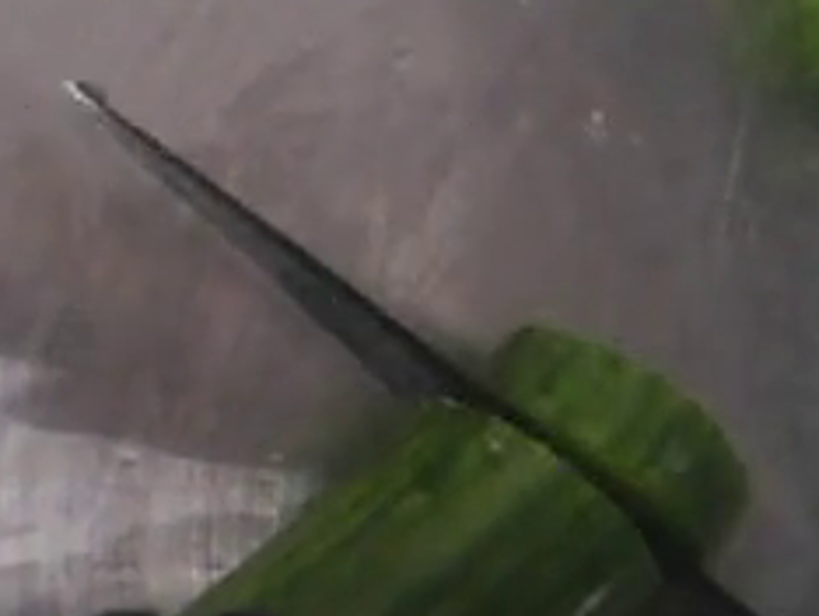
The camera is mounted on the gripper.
which nearer the vegetable vs the knife: The vegetable
the thin slice real-world length: 2 centimeters
the thin slice depth from viewpoint: 13 centimeters
the knife at x=267, y=267 distance from the thin slice at x=635, y=425: 4 centimeters
